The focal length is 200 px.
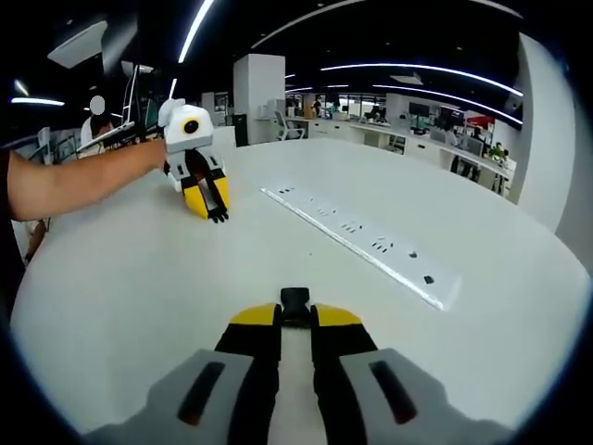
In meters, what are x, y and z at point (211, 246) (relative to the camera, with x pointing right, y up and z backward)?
(-0.086, -0.026, -0.187)

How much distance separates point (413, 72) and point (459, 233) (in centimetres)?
580.1

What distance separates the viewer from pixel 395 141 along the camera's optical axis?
2.778 m

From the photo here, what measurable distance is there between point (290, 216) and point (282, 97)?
512.8cm

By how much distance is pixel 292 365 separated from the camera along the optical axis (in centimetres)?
9.1

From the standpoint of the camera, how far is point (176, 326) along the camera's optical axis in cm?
10.6

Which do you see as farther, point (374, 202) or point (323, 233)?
point (374, 202)

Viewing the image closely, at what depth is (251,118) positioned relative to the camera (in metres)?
4.174

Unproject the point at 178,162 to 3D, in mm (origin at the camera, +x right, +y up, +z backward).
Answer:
(-177, 88, -247)

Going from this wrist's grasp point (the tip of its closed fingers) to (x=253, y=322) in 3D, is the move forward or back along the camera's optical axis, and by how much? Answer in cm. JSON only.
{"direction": "back", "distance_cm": 4.2}

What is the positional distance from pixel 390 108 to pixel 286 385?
5.954 metres

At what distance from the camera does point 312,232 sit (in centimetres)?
20.8

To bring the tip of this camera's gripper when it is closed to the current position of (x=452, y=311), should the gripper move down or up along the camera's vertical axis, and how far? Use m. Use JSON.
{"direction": "down", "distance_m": 0.018}

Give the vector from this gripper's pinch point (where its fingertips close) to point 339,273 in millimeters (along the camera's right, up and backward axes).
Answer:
(25, 11, -28)

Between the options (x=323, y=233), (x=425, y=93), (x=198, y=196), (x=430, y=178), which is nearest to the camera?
(x=323, y=233)

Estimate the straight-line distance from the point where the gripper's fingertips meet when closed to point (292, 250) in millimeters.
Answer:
62

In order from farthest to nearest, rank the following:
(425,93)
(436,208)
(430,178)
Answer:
1. (425,93)
2. (430,178)
3. (436,208)

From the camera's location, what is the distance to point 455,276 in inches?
5.41

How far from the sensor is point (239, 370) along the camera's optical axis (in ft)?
0.159

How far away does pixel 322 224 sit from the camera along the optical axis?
22.0 cm

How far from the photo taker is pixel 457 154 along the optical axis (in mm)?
1385

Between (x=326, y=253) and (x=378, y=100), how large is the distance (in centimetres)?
583.5

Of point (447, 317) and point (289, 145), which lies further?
point (289, 145)

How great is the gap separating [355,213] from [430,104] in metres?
5.870

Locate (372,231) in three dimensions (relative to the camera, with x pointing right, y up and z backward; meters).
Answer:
(0.087, -0.012, -0.207)

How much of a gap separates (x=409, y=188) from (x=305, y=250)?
0.268 meters

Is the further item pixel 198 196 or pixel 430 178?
pixel 430 178
